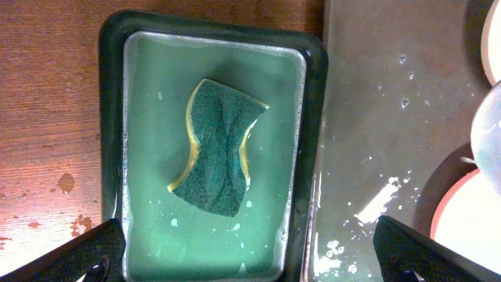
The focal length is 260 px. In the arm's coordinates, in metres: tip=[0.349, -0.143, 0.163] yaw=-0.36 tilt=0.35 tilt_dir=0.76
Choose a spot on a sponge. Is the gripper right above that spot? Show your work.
Sponge: at (218, 149)
Going straight down, the gripper lands at: (226, 155)
Gap right in the image ≈ -0.008 m
Gap up in the image ≈ 0.007 m
Image right, in the arm's axes = (cos(yaw), sin(yaw)) = (cos(-0.36), sin(-0.36)) = (0.936, -0.352)
Image up, in the arm's axes = (-sin(yaw), cos(yaw)) = (0.352, 0.936)
Move = gap right · image right + gap up · image up = -0.008 · (0.936, -0.352) + 0.007 · (0.352, 0.936) = (-0.005, 0.009) m
New position = tip + move = (0.349, -0.143) + (-0.005, 0.009) = (0.344, -0.134) m
Length of the move = √((-0.005)² + 0.009²) = 0.010 m
Lined up (within 0.02 m)? 0.010 < 0.02, so yes
